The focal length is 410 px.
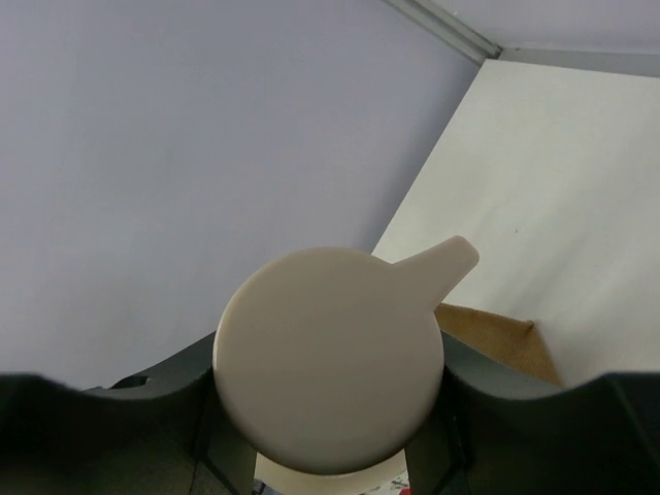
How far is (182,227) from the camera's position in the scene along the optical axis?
2.261 ft

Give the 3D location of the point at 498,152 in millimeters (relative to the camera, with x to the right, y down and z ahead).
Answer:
(219, -133, 536)

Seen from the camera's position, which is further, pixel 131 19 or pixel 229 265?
pixel 229 265

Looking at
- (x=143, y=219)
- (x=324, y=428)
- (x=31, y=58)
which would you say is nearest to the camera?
(x=324, y=428)

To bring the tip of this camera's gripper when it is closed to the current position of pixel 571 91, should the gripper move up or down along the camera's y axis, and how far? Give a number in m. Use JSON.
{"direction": "up", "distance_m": 0.204}

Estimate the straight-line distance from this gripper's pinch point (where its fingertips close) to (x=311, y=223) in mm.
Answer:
593

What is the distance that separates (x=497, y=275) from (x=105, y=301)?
2.159 feet

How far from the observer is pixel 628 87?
15.68 inches

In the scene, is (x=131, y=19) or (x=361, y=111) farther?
(x=361, y=111)

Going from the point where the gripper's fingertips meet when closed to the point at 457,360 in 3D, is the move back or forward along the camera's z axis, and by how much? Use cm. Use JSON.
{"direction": "back", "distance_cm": 6.4}

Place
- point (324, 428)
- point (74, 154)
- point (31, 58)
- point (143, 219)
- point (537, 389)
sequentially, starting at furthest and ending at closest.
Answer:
point (143, 219), point (74, 154), point (31, 58), point (324, 428), point (537, 389)

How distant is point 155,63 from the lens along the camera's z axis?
0.569 meters

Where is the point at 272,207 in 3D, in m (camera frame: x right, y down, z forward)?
(-0.107, -0.077, 0.707)

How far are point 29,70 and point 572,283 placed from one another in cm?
71.6

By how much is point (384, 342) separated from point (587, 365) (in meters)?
0.343

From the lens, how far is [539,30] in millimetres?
492

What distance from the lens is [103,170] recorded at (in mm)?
621

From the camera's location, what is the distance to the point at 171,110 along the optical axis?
60.2cm

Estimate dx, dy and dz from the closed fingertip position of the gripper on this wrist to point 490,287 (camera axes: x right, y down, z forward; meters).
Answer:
(0.185, 0.022, 0.322)

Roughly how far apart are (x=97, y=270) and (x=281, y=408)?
0.735m

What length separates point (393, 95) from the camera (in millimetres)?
659

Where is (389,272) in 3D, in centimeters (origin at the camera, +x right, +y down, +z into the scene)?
(1.2, 0.5, 9.0)

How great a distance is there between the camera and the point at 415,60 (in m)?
0.641

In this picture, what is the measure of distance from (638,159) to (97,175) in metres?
0.697

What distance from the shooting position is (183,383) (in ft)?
0.236

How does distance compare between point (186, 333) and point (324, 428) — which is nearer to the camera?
point (324, 428)

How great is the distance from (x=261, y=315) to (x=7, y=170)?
70.4cm
